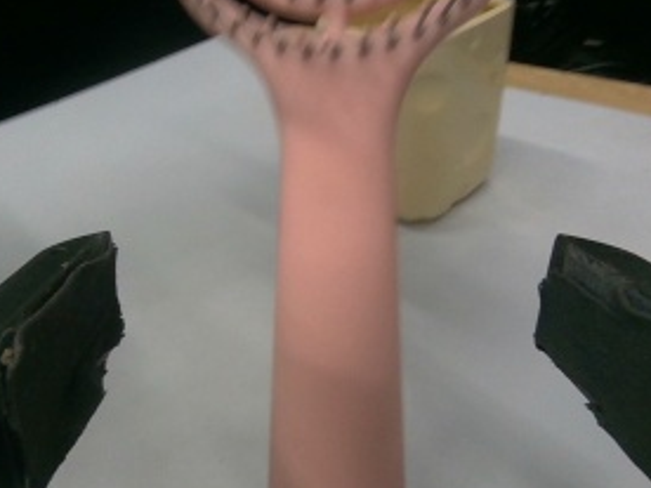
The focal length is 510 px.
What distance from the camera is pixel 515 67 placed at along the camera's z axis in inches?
20.49

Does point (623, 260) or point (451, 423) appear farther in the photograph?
point (451, 423)

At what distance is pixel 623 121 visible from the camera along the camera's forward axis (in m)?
0.379

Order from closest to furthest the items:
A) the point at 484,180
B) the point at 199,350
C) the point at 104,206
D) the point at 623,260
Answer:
the point at 623,260 < the point at 199,350 < the point at 484,180 < the point at 104,206

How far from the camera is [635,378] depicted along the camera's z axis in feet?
0.253

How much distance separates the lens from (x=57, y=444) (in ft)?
0.229

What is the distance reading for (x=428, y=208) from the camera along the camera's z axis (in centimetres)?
29.2

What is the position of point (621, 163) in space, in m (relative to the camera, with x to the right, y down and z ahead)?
(0.184, -0.050, 0.337)

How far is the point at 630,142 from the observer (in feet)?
1.168

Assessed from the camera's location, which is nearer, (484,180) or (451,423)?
(451,423)

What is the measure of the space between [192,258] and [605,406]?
24.6 centimetres

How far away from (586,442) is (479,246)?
0.374 feet

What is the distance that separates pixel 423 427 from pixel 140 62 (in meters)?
0.626

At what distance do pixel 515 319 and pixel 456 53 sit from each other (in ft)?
0.413

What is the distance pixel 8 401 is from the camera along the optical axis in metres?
0.060

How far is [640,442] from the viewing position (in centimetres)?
7.7

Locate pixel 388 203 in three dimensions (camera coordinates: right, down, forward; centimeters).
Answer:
(1.3, -0.9, 11.4)
